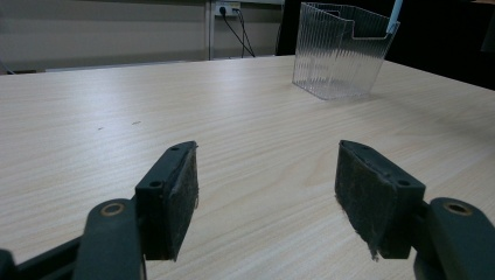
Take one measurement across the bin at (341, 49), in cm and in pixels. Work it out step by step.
Physical size ≈ 12.3 cm
Edge pixels: (297, 47), (384, 57)
Apparent size = √((384 - 297)² + (57 - 47)²) = 88 px
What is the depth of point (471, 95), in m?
0.444
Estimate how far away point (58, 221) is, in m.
0.150
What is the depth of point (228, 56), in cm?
173.1
